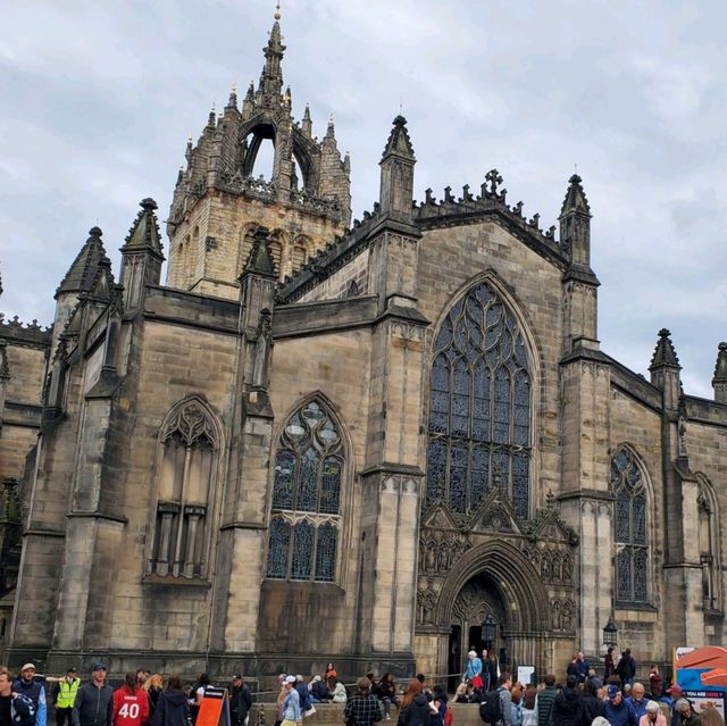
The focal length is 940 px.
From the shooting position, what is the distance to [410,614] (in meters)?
24.4

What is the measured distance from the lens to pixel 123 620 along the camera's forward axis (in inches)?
860

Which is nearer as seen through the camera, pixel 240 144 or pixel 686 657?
pixel 686 657

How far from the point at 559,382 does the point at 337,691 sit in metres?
13.2

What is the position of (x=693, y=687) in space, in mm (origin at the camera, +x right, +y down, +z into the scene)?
(4774, 4700, 13594)

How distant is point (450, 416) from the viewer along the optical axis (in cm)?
2802

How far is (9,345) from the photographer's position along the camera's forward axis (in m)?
41.2

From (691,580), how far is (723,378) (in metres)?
8.80

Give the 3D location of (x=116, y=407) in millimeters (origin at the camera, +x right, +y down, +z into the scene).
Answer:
(-5900, 1058, 22438)

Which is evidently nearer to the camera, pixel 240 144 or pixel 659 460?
pixel 659 460

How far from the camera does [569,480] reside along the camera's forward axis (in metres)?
28.8

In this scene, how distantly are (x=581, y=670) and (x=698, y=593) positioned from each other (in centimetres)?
857

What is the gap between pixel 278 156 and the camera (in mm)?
47688

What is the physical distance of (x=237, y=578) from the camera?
72.8 ft

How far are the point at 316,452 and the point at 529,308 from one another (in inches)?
355

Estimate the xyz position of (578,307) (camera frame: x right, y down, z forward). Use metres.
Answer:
(6.94, -1.80, 30.31)

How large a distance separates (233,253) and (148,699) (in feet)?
111

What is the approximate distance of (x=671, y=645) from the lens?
29.3 metres

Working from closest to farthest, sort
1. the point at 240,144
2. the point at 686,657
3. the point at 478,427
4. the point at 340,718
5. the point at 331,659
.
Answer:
the point at 686,657 < the point at 340,718 < the point at 331,659 < the point at 478,427 < the point at 240,144

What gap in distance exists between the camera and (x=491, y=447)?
28.5m

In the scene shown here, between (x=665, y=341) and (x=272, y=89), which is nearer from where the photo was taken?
(x=665, y=341)

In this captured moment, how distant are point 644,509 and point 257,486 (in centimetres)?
1407

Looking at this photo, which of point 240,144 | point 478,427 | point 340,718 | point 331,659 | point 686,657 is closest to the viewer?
point 686,657
